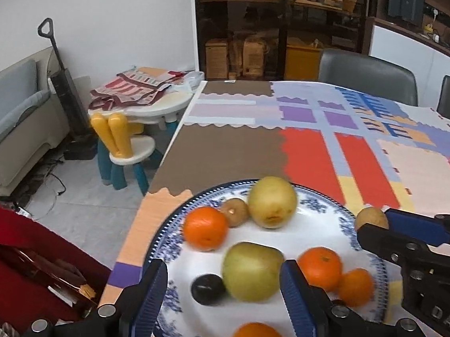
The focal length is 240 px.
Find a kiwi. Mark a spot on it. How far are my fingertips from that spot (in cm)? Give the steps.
Where the fingertips would meet: pixel (222, 266), depth ≈ 13.1 cm
Kiwi: pixel (234, 211), depth ≈ 22.6 cm
Ahead = object depth − fingertip depth = 22.6 − 13.1 = 9.5 cm
Right of the fingertips ≈ 1.1 cm
Down from the fingertips ≈ -2.7 cm
Straight-line distance = √(ahead² + right² + down²) = √(9.5² + 1.1² + (-2.7)²) = 9.9 cm
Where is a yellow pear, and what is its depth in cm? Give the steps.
Location: (273, 203)
Edge pixels: (253, 221), (290, 184)
Size in pixels = √((290 − 253)² + (221 − 184)²) = 52 px
Actual size ≈ 4.8 cm
Distance from the camera = focal length × actual size / size in pixels = 240 × 4.8 / 52 = 22.2 cm
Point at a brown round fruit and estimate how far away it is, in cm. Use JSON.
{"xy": [369, 218], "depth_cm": 14.9}
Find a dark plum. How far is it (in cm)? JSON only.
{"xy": [207, 288], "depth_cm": 17.2}
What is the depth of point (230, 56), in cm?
113.3
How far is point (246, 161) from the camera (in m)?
0.321
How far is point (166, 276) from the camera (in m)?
0.118
